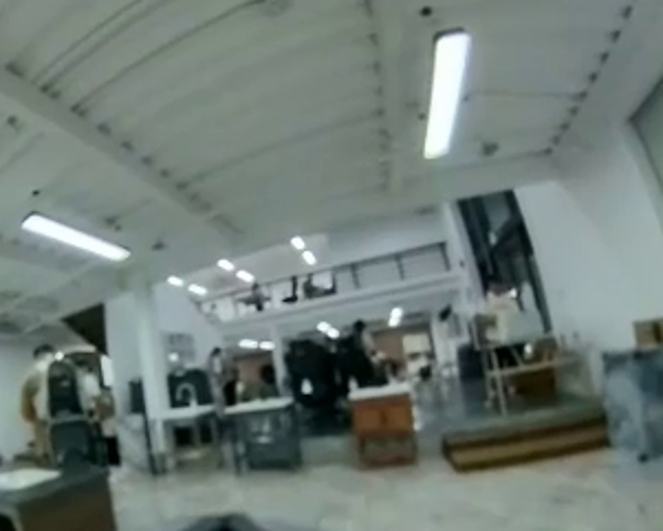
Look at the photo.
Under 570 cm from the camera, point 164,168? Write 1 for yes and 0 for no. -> 1
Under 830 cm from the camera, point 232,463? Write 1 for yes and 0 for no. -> 1
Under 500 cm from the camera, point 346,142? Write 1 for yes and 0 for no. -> 1
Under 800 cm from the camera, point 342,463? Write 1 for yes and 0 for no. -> 1
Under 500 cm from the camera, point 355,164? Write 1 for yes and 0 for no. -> 1
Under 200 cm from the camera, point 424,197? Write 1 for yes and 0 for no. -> 0
